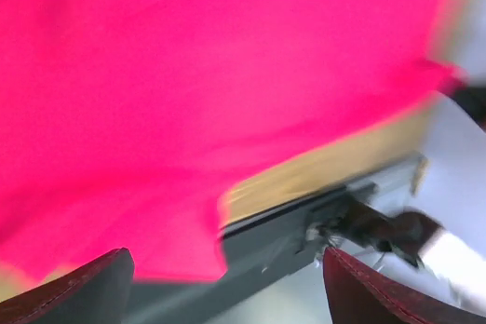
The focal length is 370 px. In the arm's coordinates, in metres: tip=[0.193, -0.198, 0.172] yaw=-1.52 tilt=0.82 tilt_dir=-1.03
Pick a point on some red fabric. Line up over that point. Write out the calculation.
Red fabric: pixel (105, 111)
Where the gripper would land: (72, 153)
Gap right in the picture ≈ 0.027 m
Gap up in the picture ≈ 0.024 m
Picture right, in the arm's axes = (cos(yaw), sin(yaw)) = (cos(-1.52), sin(-1.52)) = (0.051, -0.999)
Picture up, in the arm's axes = (-sin(yaw), cos(yaw)) = (0.999, 0.051)
Move = gap right × picture right + gap up × picture up = 0.027 × (0.051, -0.999) + 0.024 × (0.999, 0.051) = (0.025, -0.026) m
New position = tip + move = (0.193, -0.198) + (0.025, -0.026) = (0.218, -0.224) m
Length of the move = √(0.025² + (-0.026)²) = 0.036 m
Already lined up (within 0.02 m)? 0.036 ≥ 0.02, so no
